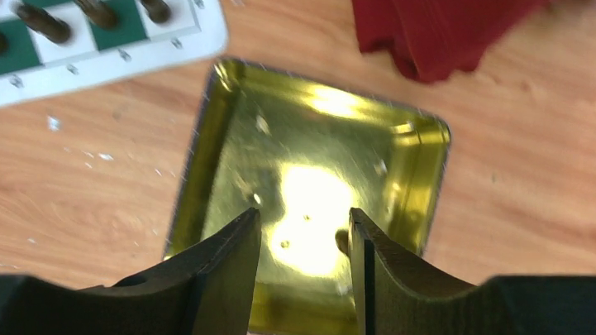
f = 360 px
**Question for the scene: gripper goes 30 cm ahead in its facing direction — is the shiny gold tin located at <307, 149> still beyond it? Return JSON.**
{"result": false}

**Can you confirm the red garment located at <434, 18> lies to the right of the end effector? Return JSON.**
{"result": true}

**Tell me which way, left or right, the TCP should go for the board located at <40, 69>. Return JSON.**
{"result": "left"}

